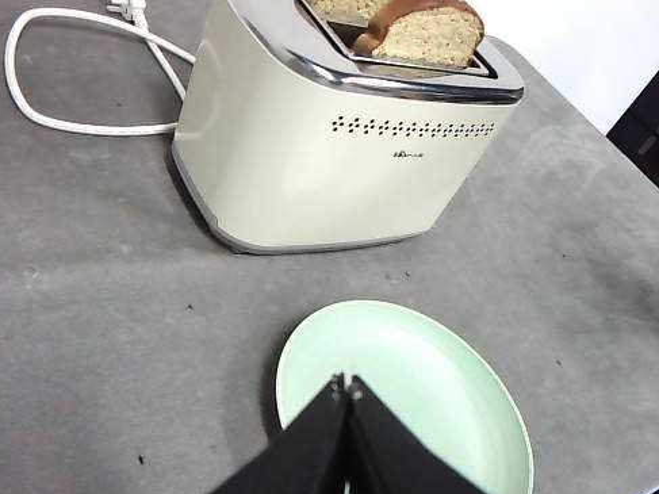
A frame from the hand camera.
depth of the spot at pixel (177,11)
756 millimeters
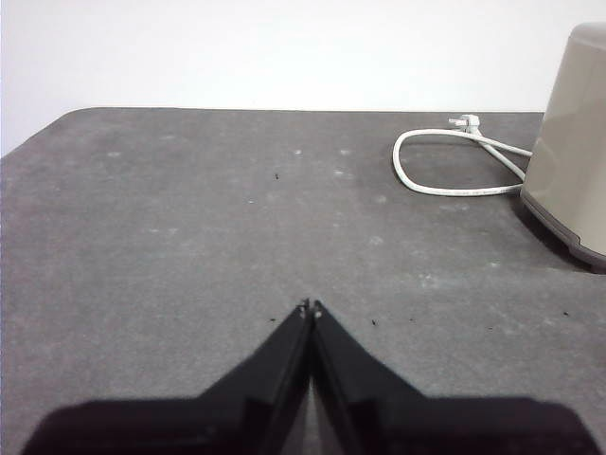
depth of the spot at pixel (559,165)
386 millimeters
